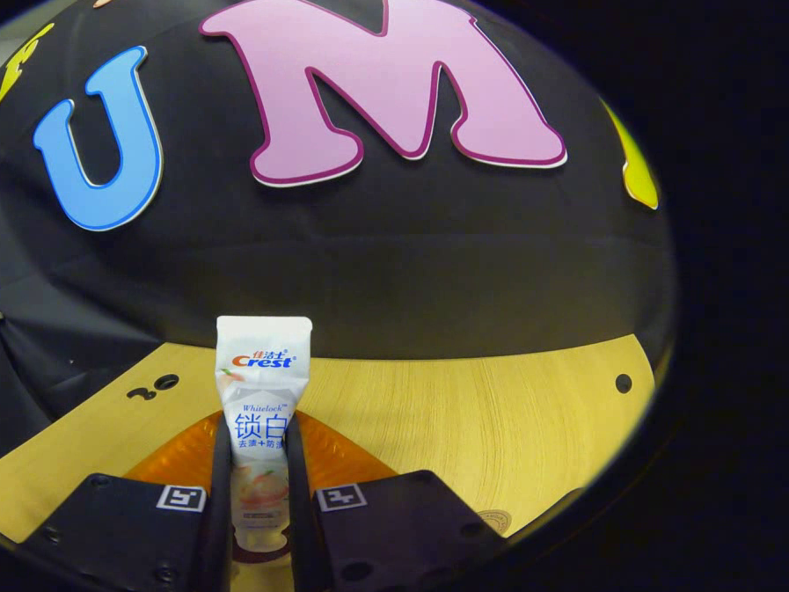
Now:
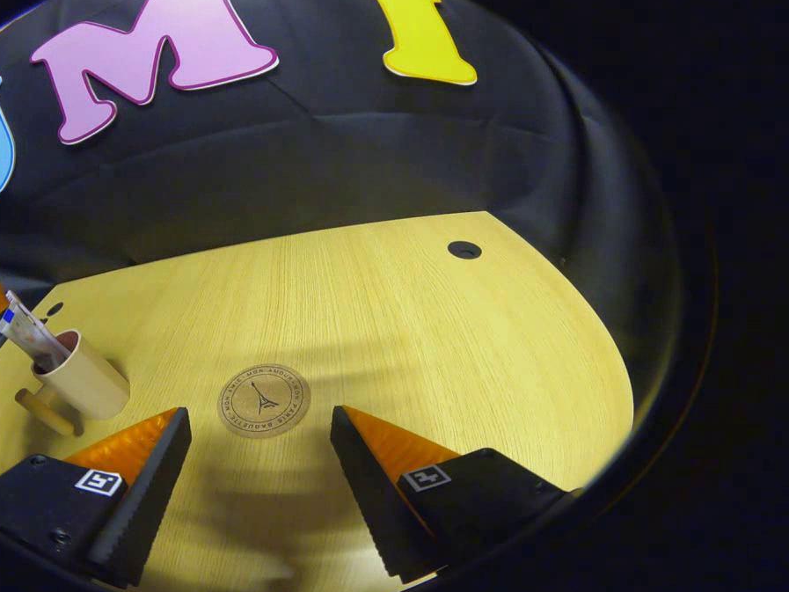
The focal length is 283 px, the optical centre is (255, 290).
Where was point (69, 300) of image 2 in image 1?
[187, 374]
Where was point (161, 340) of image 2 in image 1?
hidden
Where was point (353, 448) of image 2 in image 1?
on the gripper
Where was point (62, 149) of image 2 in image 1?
[250, 188]
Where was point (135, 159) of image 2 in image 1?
[369, 235]
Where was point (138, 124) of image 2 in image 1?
[388, 187]
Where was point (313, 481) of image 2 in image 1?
out of view
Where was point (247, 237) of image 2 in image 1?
[451, 353]
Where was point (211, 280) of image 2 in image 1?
[414, 407]
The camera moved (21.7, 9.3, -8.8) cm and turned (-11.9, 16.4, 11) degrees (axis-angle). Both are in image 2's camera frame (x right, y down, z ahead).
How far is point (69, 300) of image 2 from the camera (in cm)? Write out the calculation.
Same point in image 1: (187, 374)
Lens distortion: too large to triangulate
Depth ≈ 59.0 cm
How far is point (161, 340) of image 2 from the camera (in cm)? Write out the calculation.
Same point in image 1: hidden, so can't triangulate
Depth ≈ 38.1 cm
